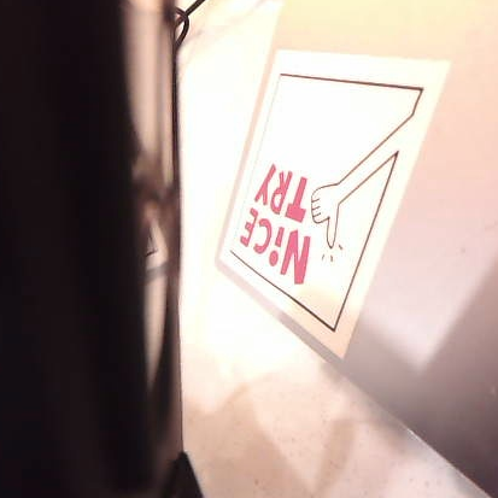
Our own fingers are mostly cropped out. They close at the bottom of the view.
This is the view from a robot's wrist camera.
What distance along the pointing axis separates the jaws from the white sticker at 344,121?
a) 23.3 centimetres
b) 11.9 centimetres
b)
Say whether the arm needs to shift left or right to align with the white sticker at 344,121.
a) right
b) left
a)
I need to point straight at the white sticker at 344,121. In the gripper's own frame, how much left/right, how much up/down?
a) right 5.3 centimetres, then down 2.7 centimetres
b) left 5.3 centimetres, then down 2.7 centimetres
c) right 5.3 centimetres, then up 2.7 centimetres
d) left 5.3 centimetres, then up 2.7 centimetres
c)
